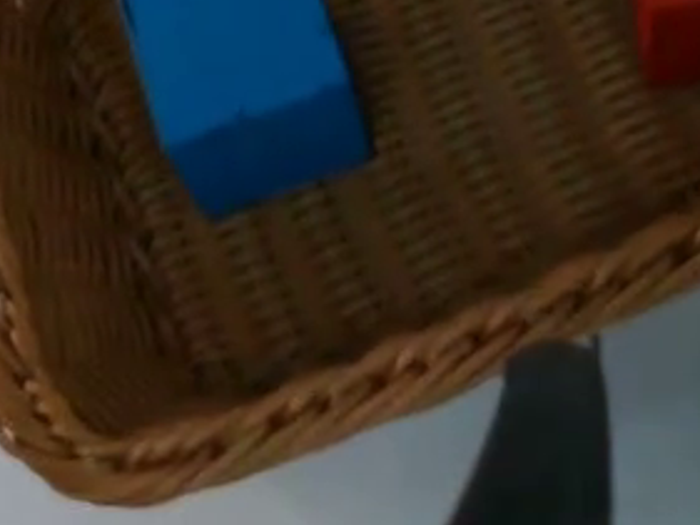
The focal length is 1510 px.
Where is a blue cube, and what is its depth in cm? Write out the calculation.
Location: (232, 33)
Edge pixels: (150, 107), (337, 44)
Size in pixels = √((337 − 150)² + (107 − 44)²) = 197 px
True size ≈ 4.8 cm
Distance from the camera = focal length × true size / size in pixels = 1510 × 4.8 / 197 = 36.8 cm
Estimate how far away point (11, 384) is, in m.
0.345
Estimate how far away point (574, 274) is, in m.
0.350
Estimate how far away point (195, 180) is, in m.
0.393
